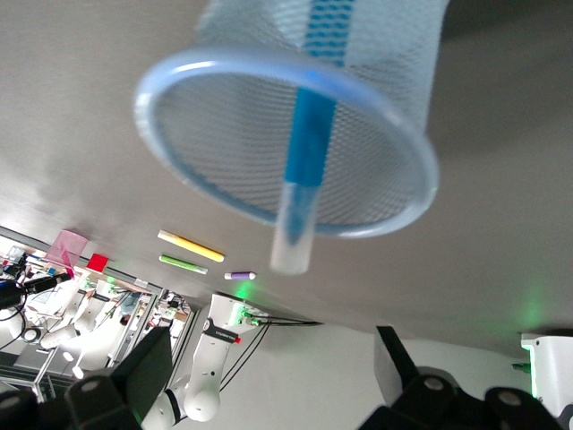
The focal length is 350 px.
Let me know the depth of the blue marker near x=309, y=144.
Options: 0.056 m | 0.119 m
0.119 m
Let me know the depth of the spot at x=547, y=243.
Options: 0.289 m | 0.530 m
0.289 m
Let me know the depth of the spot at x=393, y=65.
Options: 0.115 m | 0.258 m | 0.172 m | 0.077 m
0.115 m
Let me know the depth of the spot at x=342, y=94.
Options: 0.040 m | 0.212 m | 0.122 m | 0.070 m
0.070 m
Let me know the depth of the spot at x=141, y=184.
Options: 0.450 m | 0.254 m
0.450 m
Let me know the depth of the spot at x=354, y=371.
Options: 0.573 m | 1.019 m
1.019 m
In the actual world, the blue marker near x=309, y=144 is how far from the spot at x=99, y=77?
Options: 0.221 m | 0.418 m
0.221 m
